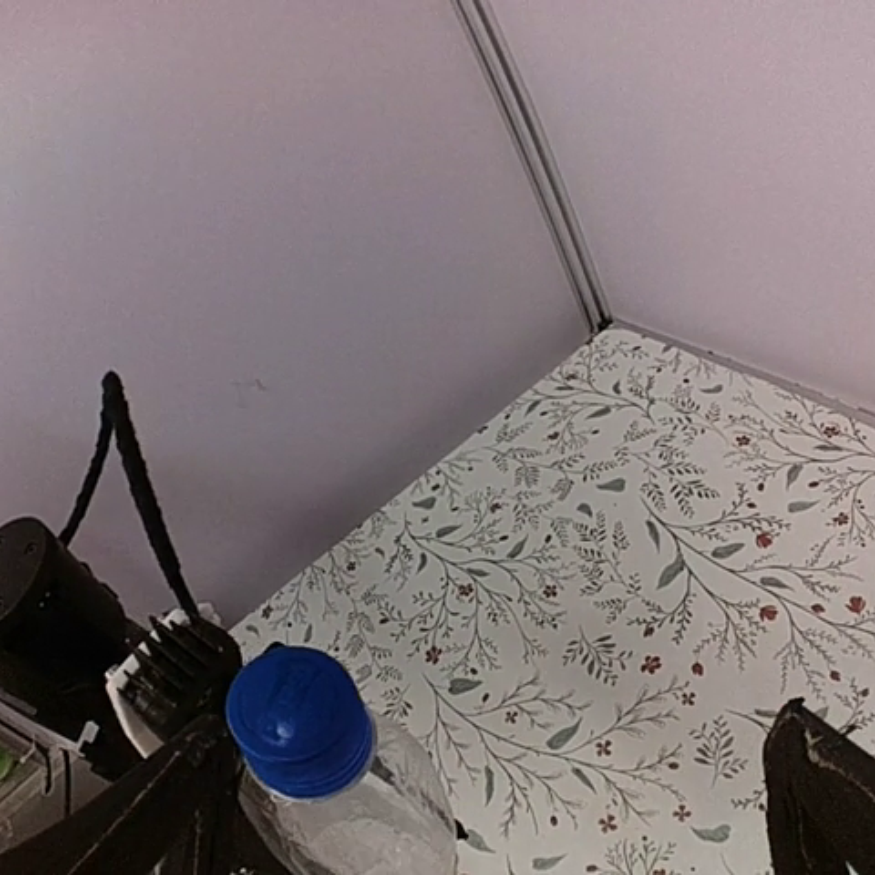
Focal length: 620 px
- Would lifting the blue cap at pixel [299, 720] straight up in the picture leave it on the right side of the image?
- No
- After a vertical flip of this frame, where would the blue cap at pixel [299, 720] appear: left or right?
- Left
